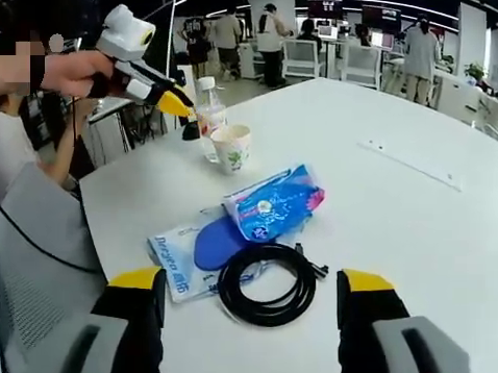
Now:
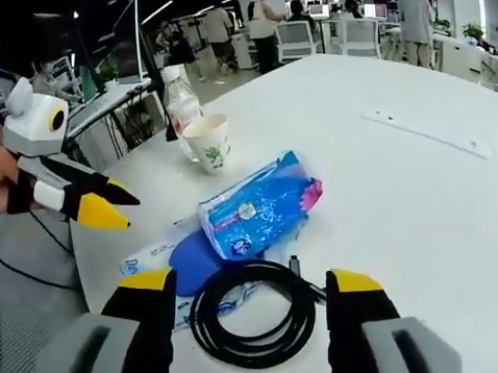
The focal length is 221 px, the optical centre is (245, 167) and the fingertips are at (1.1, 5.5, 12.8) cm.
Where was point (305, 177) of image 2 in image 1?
[312, 186]
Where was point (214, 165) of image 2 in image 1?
[233, 167]
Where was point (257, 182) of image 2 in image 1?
[273, 185]
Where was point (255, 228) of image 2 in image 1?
[271, 220]
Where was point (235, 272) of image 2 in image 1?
[254, 251]
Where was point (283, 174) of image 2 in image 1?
[295, 182]
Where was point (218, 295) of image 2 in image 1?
[239, 269]
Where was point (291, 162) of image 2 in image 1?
[301, 173]
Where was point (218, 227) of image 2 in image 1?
[242, 216]
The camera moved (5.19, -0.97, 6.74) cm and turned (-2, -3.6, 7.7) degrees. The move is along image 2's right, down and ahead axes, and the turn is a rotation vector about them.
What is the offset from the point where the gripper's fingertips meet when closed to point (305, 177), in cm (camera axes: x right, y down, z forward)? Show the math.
Same point in image 1: (312, 186)
Lens distortion: small
Without the rotation = (312, 186) rotated by (2, 3.6, -7.7) degrees = (329, 168)
Shift in x = 329 − 305 = 24 px
Pixels from centre = 329 − 245 = 84 px
Depth = (focal length × move right − pixels from centre × move ahead) ÷ shift = (221 × 5.19 − 84 × 6.74) ÷ 24 = (1146.99 − 566.16) ÷ 24 = 580.83 ÷ 24 = 24.2 cm
Right of the camera ≈ 6.8 cm
Down from the camera ≈ 1.2 cm
From the fingertips = (right, down, depth) − fingertips = (6.8, 1.2, 24.2) − (1.1, 5.5, 12.8) = (5.7, -4.3, 11.4) cm
Between the fingers? no
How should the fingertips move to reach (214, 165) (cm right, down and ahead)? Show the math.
Same point in image 1: (233, 167)
Lens distortion: small
Without the rotation = (233, 167) rotated by (2, 3.6, -7.7) degrees = (246, 160)
Shift in x = 246 − 214 = 32 px
Pixels from centre = 246 − 245 = 1 px
Depth = (focal length × move right − pixels from centre × move ahead) ÷ shift = (221 × 5.19 − 1 × 6.74) ÷ 32 = (1146.99 − 6.74) ÷ 32 = 1140.25 ÷ 32 = 35.6 cm
Right of the camera = (x − centre x) × depth ÷ focal length = (214 − 245) × 35.6 ÷ 221 = -5.0 cm
Down from the camera = (y − centre y) × depth ÷ focal length = (165 − 167) × 35.6 ÷ 221 = -0.3 cm
From the fingertips = (right, down, depth) − fingertips = (-5.0, -0.3, 35.6) − (1.1, 5.5, 12.8) = (-6.1, -5.8, 22.8) cm
Between the fingers? no
